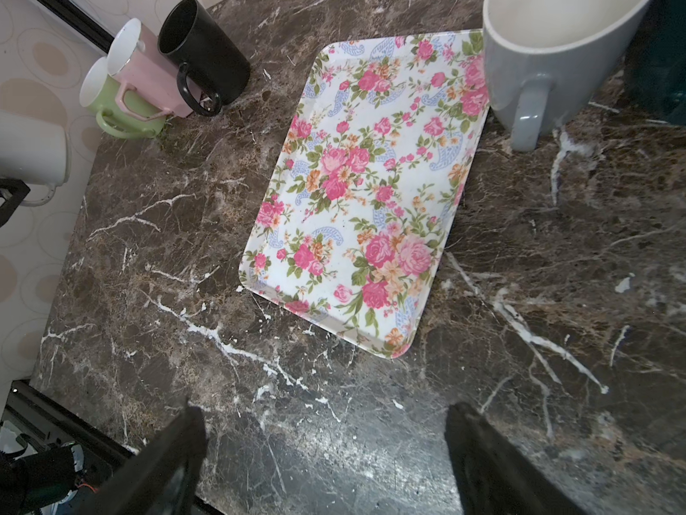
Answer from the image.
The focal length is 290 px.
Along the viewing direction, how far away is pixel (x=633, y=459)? 18.7 centimetres
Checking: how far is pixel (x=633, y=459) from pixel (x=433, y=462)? 12.1 centimetres
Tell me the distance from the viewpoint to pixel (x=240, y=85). 42.3 centimetres
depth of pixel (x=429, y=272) 24.8 centimetres
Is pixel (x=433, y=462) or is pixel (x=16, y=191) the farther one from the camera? pixel (x=16, y=191)
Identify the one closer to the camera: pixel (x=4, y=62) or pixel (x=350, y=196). pixel (x=350, y=196)
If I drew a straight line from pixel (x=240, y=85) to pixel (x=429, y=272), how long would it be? 38.4 centimetres
